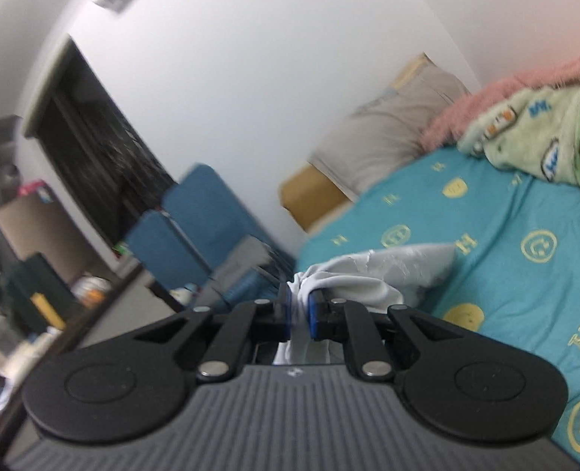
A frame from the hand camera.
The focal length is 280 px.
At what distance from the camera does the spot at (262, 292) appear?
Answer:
41.9in
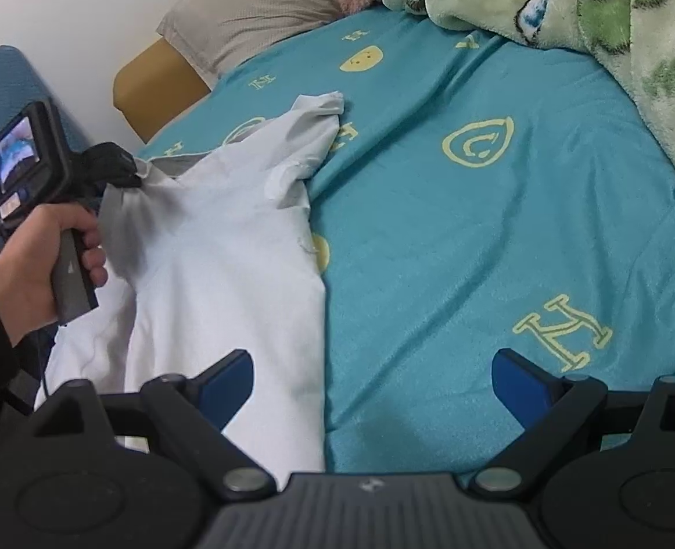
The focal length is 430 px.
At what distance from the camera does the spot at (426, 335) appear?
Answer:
9.0in
